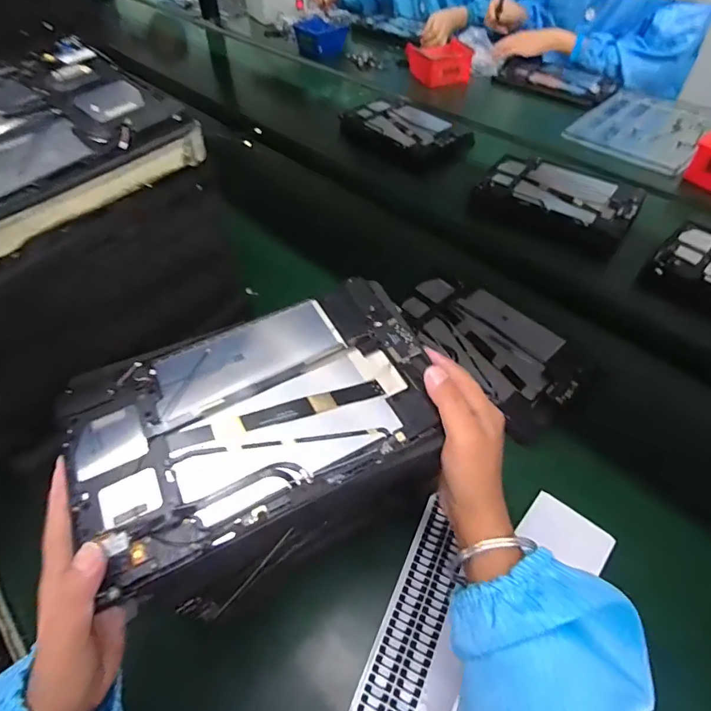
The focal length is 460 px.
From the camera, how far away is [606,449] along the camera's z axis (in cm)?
72.9

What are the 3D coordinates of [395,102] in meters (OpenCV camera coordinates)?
(0.087, -0.544, 0.974)

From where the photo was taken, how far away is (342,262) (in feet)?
3.01

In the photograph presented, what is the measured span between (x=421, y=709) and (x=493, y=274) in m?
0.70

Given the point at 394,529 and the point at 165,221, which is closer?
the point at 165,221

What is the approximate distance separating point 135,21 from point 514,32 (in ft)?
6.12

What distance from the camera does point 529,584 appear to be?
10.53 inches

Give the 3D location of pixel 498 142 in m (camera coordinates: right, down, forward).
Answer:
(0.290, -0.433, 0.926)

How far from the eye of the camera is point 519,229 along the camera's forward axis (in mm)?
823

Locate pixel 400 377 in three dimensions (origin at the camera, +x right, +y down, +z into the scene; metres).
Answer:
(0.031, 0.015, 0.324)

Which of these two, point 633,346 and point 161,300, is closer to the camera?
point 161,300

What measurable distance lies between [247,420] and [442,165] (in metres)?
0.72

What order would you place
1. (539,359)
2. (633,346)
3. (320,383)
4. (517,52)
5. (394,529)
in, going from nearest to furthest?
(320,383)
(394,529)
(539,359)
(633,346)
(517,52)

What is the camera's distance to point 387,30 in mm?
1260

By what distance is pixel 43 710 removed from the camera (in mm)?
242

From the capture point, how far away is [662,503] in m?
0.65

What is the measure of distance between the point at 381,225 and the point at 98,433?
2.331 feet

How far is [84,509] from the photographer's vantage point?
27.0 cm

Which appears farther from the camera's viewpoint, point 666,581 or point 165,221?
point 666,581

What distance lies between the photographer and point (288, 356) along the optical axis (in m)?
0.34

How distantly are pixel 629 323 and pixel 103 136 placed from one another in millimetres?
733

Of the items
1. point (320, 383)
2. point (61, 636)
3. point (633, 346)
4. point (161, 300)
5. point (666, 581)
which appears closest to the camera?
point (61, 636)

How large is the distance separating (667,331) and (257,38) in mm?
1349
